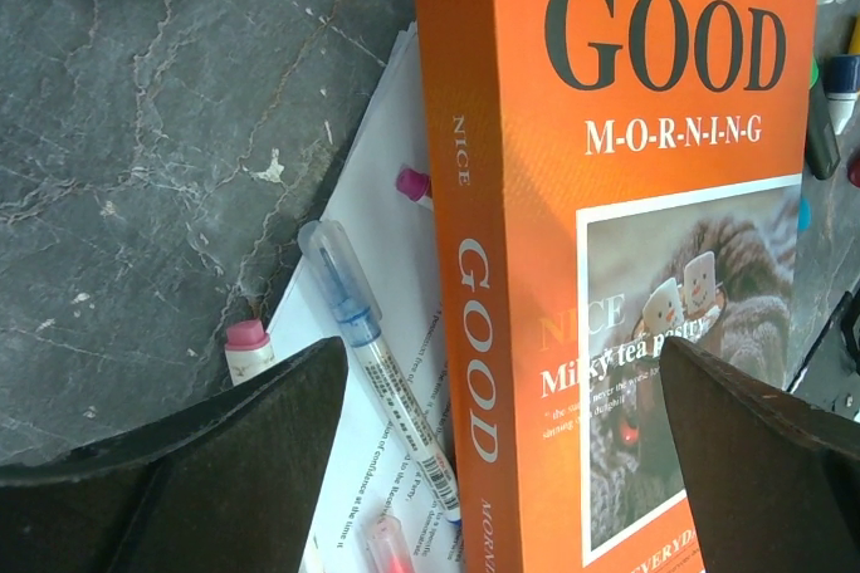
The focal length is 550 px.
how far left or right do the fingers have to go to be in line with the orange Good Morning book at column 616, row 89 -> That's 3.6 centimetres to the right.
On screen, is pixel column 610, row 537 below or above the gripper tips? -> In the 2D image, pixel column 610, row 537 is below the gripper tips.
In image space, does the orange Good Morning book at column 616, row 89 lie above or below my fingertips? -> In the image, the orange Good Morning book at column 616, row 89 is above the fingertips.
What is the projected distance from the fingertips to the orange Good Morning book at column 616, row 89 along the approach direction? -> 7.4 centimetres or so.
